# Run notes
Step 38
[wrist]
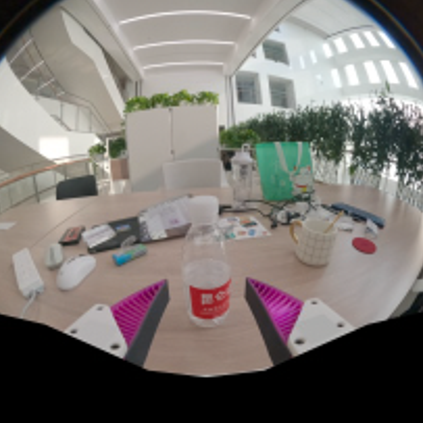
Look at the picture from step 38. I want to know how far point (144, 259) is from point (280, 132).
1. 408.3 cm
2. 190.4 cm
1. 408.3 cm
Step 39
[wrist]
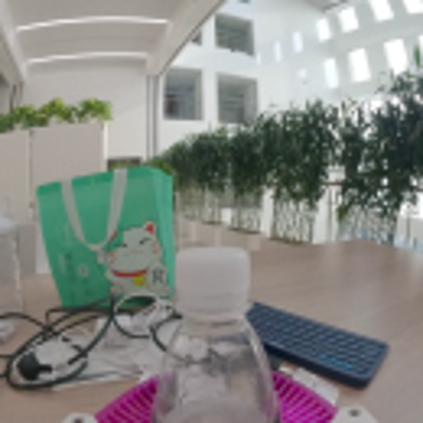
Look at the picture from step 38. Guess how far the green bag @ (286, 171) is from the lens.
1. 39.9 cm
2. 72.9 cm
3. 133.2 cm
2. 72.9 cm
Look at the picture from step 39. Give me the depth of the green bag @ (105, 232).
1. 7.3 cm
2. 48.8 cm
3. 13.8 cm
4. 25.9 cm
2. 48.8 cm
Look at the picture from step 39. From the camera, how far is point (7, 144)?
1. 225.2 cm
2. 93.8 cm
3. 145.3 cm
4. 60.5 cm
1. 225.2 cm
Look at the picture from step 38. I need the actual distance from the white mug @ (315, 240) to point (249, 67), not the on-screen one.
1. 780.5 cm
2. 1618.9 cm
1. 780.5 cm
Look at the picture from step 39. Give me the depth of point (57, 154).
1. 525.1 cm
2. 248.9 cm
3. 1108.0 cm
2. 248.9 cm
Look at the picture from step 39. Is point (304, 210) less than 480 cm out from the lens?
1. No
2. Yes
2. Yes
